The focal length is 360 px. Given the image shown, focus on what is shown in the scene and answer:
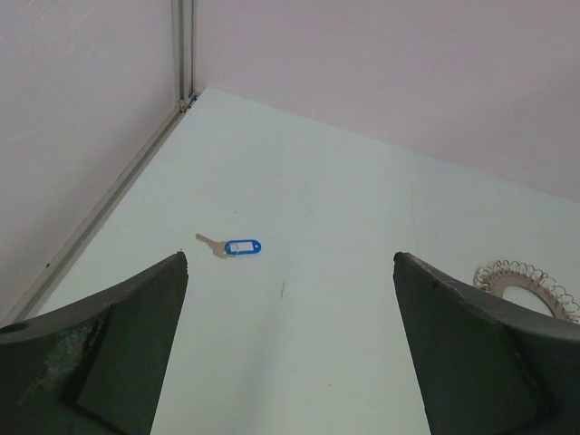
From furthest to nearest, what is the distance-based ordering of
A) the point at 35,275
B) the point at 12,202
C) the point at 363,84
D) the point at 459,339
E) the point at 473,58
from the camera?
the point at 363,84
the point at 473,58
the point at 35,275
the point at 12,202
the point at 459,339

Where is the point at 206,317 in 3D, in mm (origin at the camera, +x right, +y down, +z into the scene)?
(-100, 111, 404)

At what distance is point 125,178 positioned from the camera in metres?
0.553

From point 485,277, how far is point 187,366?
0.440 m

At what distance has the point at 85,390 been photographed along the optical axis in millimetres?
77

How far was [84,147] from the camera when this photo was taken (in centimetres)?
45.1

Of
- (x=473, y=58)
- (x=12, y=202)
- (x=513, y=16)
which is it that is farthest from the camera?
(x=473, y=58)

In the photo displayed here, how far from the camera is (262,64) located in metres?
0.635

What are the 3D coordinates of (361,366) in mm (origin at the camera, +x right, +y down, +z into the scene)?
(78, 169, 407)

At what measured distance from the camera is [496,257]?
0.565m

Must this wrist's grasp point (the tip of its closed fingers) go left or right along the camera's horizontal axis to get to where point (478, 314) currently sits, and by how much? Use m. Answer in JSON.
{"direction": "right", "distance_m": 0.046}

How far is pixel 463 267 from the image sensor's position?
1.762 ft

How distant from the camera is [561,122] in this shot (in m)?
0.597

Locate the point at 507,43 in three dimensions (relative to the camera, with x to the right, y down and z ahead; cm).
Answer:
(32.5, -26.7, 53.0)

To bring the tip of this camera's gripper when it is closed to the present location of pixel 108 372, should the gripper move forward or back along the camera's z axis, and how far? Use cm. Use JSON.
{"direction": "back", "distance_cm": 6.3}

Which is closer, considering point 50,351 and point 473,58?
point 50,351

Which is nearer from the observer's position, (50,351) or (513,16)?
(50,351)

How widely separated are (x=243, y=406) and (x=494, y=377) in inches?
13.02

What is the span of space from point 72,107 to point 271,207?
0.916 feet

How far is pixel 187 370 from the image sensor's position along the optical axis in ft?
1.195

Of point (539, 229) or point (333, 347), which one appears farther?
point (539, 229)

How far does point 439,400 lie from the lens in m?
0.105

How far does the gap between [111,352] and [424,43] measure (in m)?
0.614

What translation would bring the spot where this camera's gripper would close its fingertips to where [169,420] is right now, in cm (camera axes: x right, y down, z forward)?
(-11.5, 17.2, 18.3)

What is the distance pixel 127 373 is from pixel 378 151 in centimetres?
63.8

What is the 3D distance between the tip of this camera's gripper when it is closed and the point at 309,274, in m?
0.329

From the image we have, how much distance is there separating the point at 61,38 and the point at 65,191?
0.579 feet
